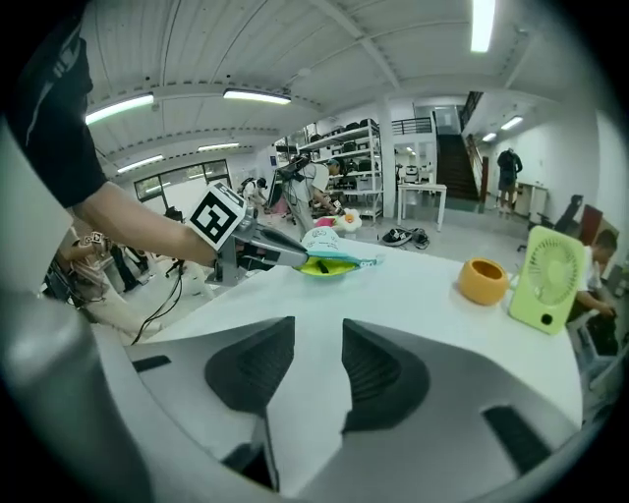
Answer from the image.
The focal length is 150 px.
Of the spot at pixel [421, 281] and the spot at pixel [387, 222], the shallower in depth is the spot at pixel [421, 281].
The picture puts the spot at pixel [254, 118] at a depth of 9.7 ft.
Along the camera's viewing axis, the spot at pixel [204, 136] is 9.3 ft out.
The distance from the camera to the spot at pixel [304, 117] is 10.9 ft.
